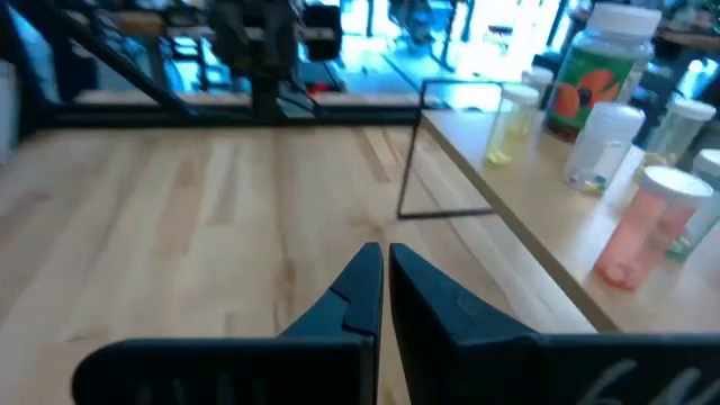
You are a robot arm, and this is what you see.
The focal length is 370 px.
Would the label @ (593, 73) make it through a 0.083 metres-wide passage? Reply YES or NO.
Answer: YES.
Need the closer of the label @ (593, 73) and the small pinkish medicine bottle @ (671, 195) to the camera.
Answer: The small pinkish medicine bottle.
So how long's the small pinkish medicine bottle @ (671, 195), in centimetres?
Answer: Approx. 6.4 centimetres.
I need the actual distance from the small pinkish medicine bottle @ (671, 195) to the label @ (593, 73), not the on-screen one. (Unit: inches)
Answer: Approx. 7.8 inches.
